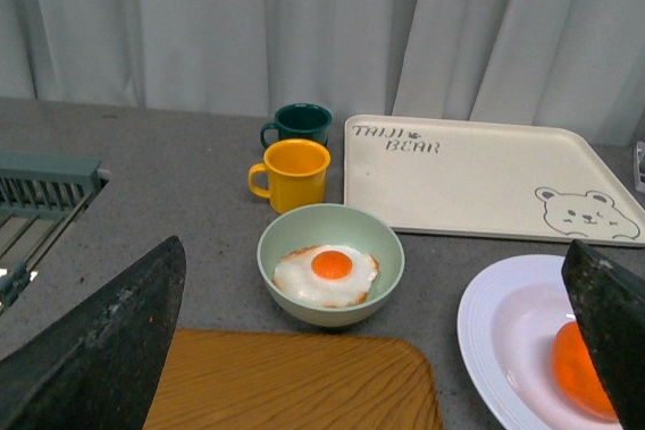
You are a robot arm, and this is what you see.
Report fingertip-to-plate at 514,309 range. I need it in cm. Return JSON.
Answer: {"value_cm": 37.3}
